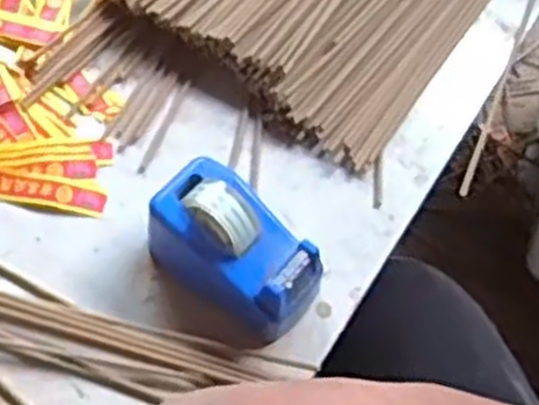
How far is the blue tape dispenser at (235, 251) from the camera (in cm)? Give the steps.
Endpoints: (159, 189), (302, 318)
Real size ≈ 11.1 cm
Size in the image = √((302 - 159)² + (318 - 189)²) = 193 px
Focal length ≈ 870 px
Depth = focal length × real size / size in the image = 870 × 11.1 / 193 = 50.0 cm
